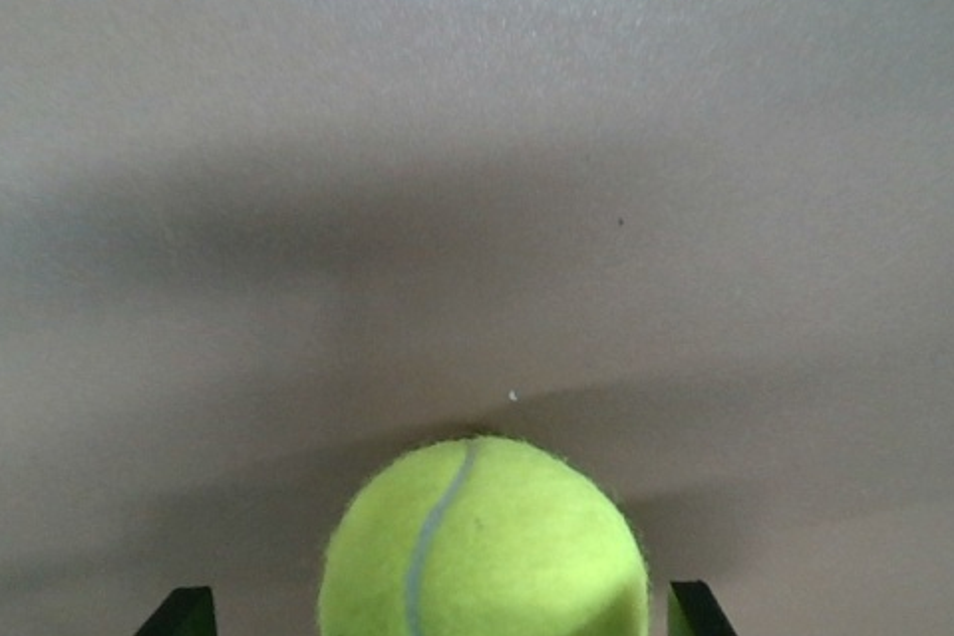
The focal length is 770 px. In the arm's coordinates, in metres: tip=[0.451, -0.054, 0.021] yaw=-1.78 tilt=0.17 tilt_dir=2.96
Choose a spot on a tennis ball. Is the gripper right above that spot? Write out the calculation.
Tennis ball: pixel (485, 609)
Spot straight below the gripper: (442, 603)
Error right in the picture ≈ 0.009 m
Error up in the picture ≈ 0.017 m
Picture right, in the arm's axes = (cos(yaw), sin(yaw)) = (cos(-1.78), sin(-1.78)) = (-0.208, -0.978)
Picture up, in the arm's axes = (-sin(yaw), cos(yaw)) = (0.978, -0.208)
Move = error right × picture right + error up × picture up = 0.009 × (-0.208, -0.978) + 0.017 × (0.978, -0.208) = (0.015, -0.012) m
Target = tip + move = (0.451, -0.054) + (0.015, -0.012) = (0.466, -0.066) m
Length of the move = √(0.015² + (-0.012)²) = 0.019 m
Lined up (within 0.02 m)? 0.019 < 0.02, so yes
